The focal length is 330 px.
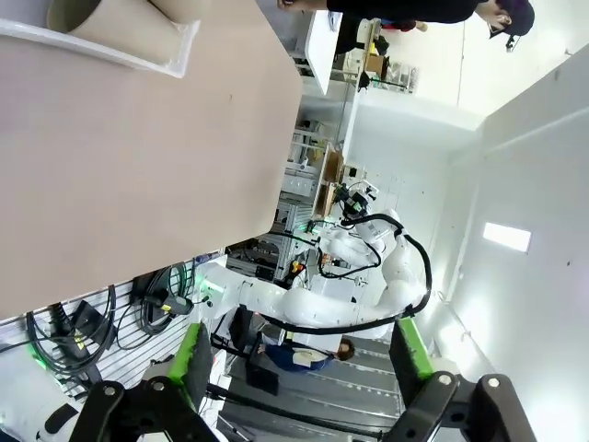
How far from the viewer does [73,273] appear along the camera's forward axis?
362mm

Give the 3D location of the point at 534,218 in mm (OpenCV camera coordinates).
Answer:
(1977, -58, 2245)

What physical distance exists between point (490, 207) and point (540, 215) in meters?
0.983

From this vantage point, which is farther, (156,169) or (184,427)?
(156,169)

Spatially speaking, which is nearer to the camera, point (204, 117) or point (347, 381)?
point (204, 117)

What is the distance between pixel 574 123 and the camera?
1755 millimetres

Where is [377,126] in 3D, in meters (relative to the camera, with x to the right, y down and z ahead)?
(1.175, -1.385, 4.432)

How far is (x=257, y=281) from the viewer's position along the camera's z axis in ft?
3.656

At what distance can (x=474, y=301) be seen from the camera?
299.1 cm

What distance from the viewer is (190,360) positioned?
0.103 metres

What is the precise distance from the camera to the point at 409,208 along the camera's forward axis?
471.0 centimetres

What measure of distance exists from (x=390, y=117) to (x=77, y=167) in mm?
4205

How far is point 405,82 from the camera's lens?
4385 mm

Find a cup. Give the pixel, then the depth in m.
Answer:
[121, 22], 0.242 m

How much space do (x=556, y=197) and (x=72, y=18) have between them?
280.6cm

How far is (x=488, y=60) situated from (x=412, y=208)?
2608 millimetres

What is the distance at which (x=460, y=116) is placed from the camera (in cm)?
359.6

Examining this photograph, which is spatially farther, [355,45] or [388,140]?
[388,140]
